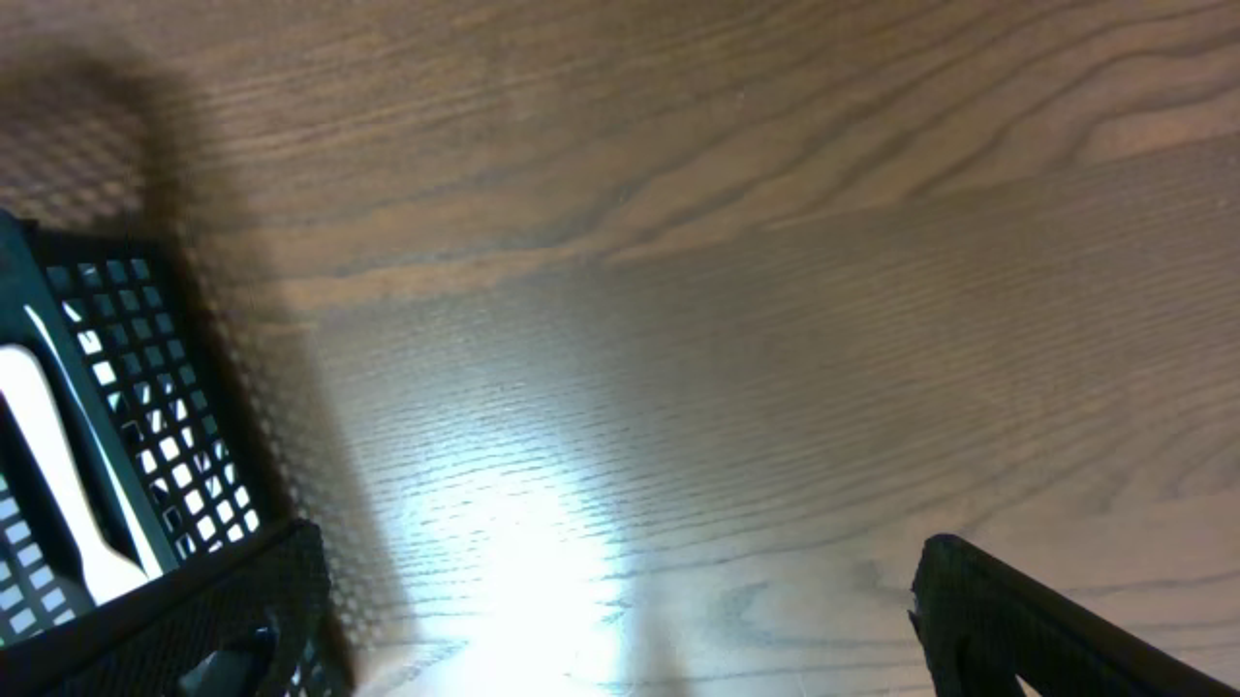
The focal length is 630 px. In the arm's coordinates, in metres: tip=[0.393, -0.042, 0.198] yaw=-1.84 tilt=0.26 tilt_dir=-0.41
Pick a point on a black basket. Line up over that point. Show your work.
Black basket: at (97, 316)
Going straight down, the gripper lands at: (599, 344)
Gap right in the image ≈ -0.190 m
Gap up in the image ≈ 0.020 m
Image right, in the arm's axes = (cos(yaw), sin(yaw)) = (cos(-1.84), sin(-1.84)) = (-0.266, -0.964)
Image up, in the arm's axes = (-sin(yaw), cos(yaw)) = (0.964, -0.266)
Move = gap right × image right + gap up × image up = -0.190 × (-0.266, -0.964) + 0.020 × (0.964, -0.266) = (0.070, 0.178) m
Target = tip + move = (0.393, -0.042) + (0.070, 0.178) = (0.463, 0.136) m
Length of the move = √(0.070² + 0.178²) = 0.191 m
Already lined up (within 0.02 m)? 0.191 ≥ 0.02, so no
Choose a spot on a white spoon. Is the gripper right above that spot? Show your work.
White spoon: at (113, 574)
Going straight down, the gripper lands at: (599, 344)
Gap right in the image ≈ -0.241 m
Gap up in the image ≈ -0.115 m
Image right, in the arm's axes = (cos(yaw), sin(yaw)) = (cos(-1.84), sin(-1.84)) = (-0.266, -0.964)
Image up, in the arm's axes = (-sin(yaw), cos(yaw)) = (0.964, -0.266)
Move = gap right × image right + gap up × image up = -0.241 × (-0.266, -0.964) + (-0.115) × (0.964, -0.266) = (-0.047, 0.263) m
Target = tip + move = (0.393, -0.042) + (-0.047, 0.263) = (0.346, 0.221) m
Length of the move = √((-0.047)² + 0.263²) = 0.267 m
Lined up (within 0.02 m)? 0.267 ≥ 0.02, so no
